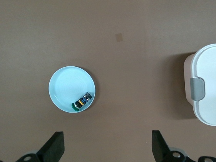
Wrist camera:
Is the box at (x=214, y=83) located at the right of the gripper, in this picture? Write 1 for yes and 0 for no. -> 1
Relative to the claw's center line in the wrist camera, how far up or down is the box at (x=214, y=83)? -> up by 2.4 cm
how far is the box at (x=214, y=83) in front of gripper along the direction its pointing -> ~25.3 cm
